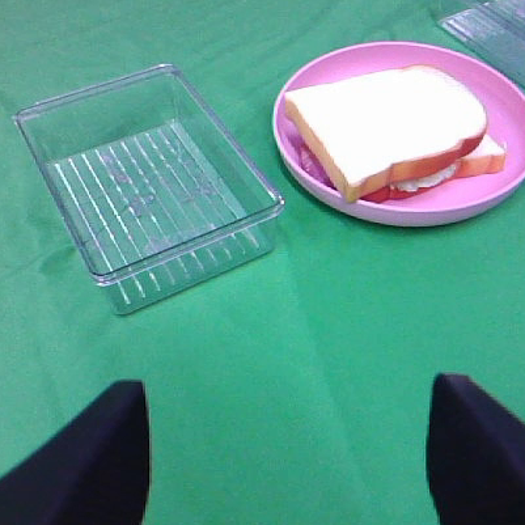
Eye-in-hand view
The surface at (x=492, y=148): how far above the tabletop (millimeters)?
About 24 mm.
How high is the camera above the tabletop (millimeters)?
About 355 mm.
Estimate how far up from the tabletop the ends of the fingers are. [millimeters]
About 243 mm.
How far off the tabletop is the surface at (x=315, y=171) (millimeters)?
About 23 mm.
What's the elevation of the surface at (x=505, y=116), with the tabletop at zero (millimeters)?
About 18 mm.
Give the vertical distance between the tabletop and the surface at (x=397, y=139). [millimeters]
About 45 mm.
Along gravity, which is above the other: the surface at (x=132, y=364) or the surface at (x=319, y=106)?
The surface at (x=319, y=106).
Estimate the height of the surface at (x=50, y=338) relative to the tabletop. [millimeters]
About 0 mm.
